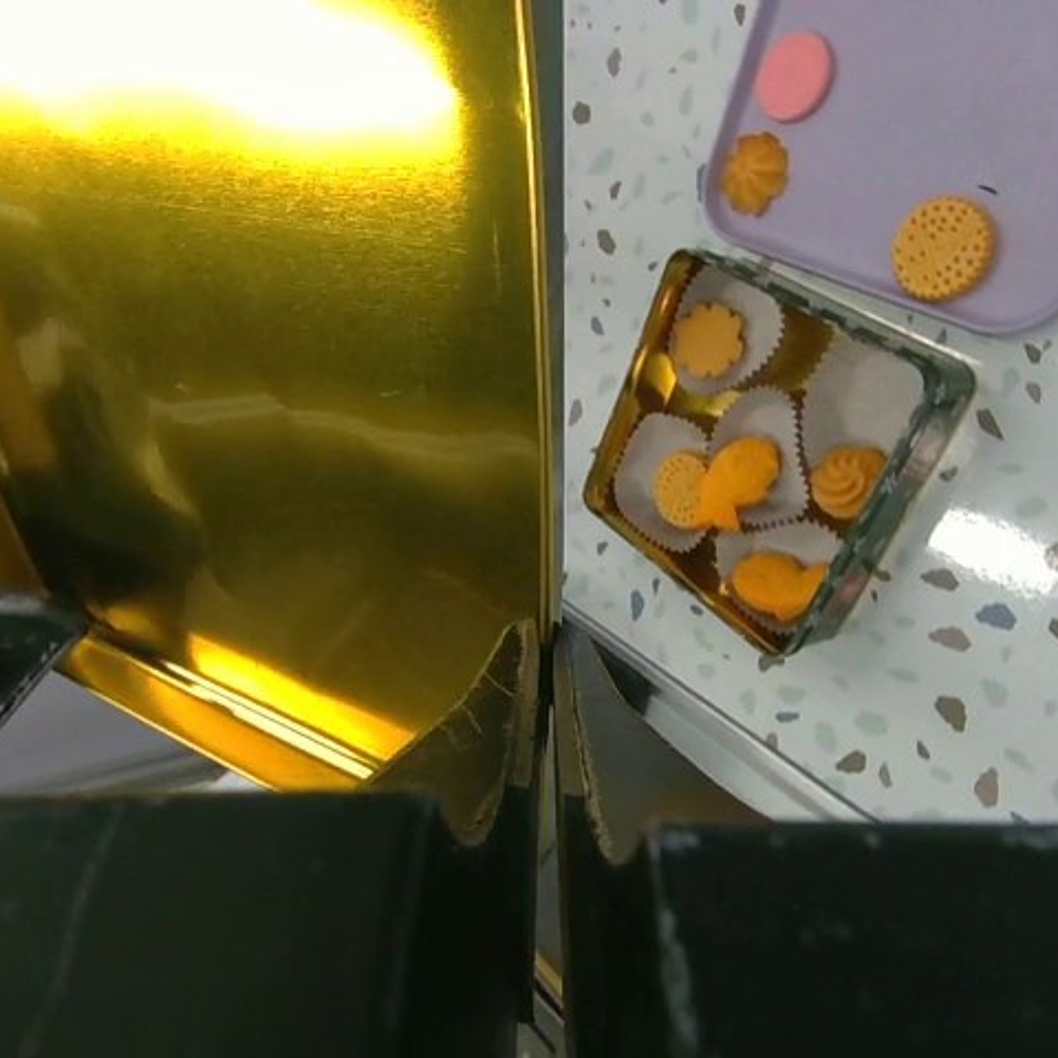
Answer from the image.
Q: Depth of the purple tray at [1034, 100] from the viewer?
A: 38.6 centimetres
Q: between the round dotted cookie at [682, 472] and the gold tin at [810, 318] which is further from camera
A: the round dotted cookie
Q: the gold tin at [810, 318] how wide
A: 17.6 centimetres
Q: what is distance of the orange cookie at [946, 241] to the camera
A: 41.0 centimetres
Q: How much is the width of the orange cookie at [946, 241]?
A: 4.6 centimetres
